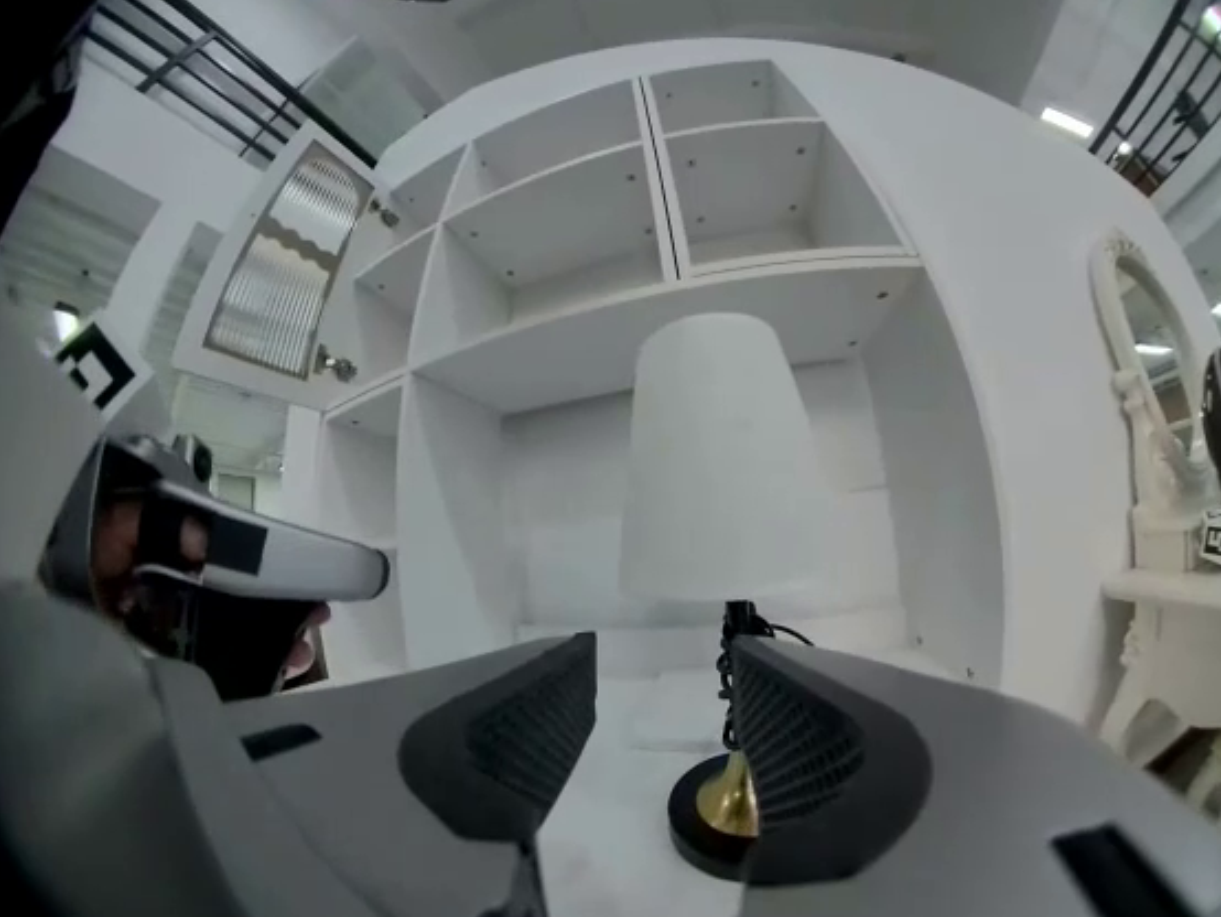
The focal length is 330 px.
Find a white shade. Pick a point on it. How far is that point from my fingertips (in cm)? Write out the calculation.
Where the fingertips would meet: at (634, 639), depth ~ 10.7 cm
White shade: at (728, 492), depth ~ 18.1 cm
Ahead = object depth - fingertip depth = 18.1 - 10.7 = 7.4 cm
Right of the fingertips ~ 4.7 cm
Down from the fingertips ~ -4.8 cm
Total distance = sqrt(ahead**2 + right**2 + down**2) = sqrt(7.4**2 + 4.7**2 + (-4.8)**2) = 10.0 cm
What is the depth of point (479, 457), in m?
0.585
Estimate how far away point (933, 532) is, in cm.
38.2
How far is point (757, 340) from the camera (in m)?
0.205
